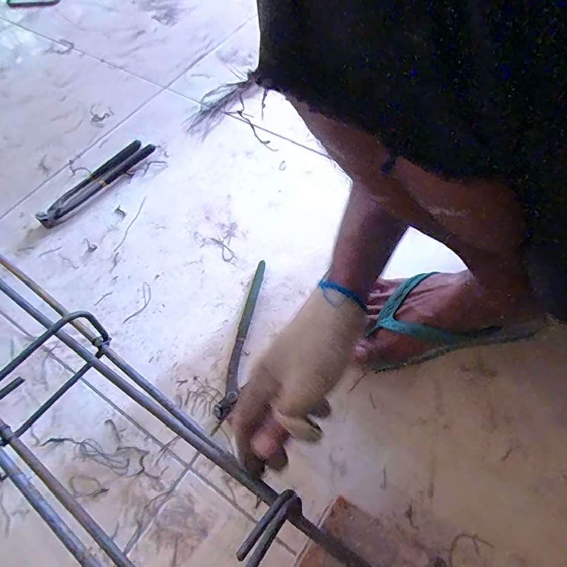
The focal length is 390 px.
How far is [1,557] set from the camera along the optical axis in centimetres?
40.2

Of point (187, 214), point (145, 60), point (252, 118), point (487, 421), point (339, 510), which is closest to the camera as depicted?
point (339, 510)

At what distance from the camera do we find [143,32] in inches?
35.18

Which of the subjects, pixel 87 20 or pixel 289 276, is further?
pixel 87 20

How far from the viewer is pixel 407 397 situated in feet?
1.54

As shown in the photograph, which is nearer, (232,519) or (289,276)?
(232,519)

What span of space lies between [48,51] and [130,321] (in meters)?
0.65

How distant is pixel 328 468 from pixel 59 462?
30.1 cm

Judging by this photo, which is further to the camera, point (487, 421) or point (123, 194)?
point (123, 194)

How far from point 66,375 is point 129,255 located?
187 millimetres

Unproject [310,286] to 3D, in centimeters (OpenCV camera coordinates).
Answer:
(3.8, 0.4, 55.0)

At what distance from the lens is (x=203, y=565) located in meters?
0.39

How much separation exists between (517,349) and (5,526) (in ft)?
1.99

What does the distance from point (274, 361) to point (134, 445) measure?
0.766ft

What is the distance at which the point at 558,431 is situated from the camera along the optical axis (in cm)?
43.4

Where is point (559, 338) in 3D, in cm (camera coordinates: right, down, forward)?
(33.2, 6.6, 47.2)

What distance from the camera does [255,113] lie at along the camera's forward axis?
736mm

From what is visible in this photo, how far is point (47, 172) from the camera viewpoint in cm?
65.8

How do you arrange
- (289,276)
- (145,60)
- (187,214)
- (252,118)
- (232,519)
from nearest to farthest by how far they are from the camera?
(232,519) → (289,276) → (187,214) → (252,118) → (145,60)

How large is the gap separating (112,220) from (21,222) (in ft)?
0.44

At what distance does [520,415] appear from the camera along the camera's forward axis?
45.0cm

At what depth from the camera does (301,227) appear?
23.74 inches

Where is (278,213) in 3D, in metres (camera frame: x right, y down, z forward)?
(-0.008, -0.111, 0.623)
